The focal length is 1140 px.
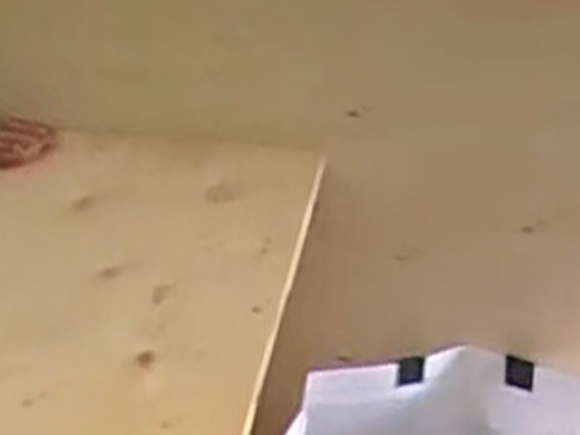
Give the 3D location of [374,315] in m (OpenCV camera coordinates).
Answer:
(0.091, 0.105, 1.223)

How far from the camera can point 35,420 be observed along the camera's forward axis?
0.674 metres

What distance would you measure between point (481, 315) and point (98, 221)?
46.2 centimetres

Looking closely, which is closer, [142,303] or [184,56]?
[142,303]

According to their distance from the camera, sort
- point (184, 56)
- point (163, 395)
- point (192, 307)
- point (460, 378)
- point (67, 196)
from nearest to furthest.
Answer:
1. point (163, 395)
2. point (192, 307)
3. point (67, 196)
4. point (460, 378)
5. point (184, 56)

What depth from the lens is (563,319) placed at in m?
1.151

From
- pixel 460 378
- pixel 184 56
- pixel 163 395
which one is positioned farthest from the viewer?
pixel 184 56

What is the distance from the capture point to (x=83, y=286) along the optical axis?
32.70 inches

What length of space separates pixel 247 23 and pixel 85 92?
0.224m

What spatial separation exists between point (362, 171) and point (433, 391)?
224 millimetres

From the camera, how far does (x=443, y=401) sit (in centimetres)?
109.0

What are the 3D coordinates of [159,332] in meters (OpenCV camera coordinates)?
(-0.084, 0.075, 0.754)

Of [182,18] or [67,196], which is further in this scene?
[182,18]

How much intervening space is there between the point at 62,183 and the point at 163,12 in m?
0.270

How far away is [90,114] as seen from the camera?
1324mm

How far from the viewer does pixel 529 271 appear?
1.110m

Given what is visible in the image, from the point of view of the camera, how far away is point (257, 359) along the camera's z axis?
0.747m

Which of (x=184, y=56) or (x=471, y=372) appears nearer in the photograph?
(x=471, y=372)

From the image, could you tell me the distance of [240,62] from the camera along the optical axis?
1256mm

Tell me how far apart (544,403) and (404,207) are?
0.227 metres

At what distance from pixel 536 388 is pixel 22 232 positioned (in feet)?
1.652

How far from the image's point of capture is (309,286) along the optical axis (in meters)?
1.201

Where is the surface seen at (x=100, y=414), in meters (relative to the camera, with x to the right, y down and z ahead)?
(-0.111, 0.116, 0.683)
